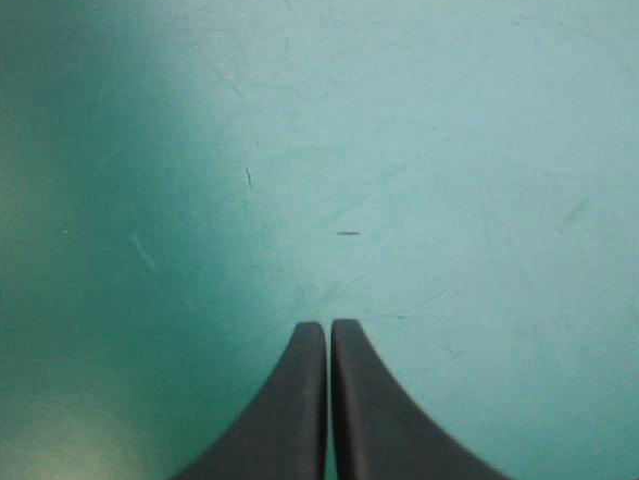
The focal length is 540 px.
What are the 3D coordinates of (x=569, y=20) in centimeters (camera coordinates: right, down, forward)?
(13.2, -11.6, 28.1)

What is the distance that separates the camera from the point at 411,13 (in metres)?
0.278

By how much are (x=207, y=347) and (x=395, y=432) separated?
0.170 meters

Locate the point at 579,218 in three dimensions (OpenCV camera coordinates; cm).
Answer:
(12.3, -1.0, 25.5)

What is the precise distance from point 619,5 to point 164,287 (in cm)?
27.5

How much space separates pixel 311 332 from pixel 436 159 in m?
0.169

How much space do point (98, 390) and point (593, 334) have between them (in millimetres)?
215

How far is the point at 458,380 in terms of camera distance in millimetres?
235

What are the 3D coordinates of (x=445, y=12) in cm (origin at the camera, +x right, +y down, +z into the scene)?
(6.6, -12.0, 27.9)

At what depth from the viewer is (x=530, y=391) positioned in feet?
0.771

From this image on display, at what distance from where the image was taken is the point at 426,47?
0.898 ft

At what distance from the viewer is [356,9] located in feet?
0.905

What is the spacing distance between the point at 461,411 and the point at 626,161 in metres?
0.146

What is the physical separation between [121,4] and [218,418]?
0.680 feet

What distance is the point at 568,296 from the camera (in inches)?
9.66

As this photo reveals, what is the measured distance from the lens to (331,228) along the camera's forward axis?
0.810 ft

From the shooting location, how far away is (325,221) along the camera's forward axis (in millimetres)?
247

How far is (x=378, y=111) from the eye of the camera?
26.2 centimetres
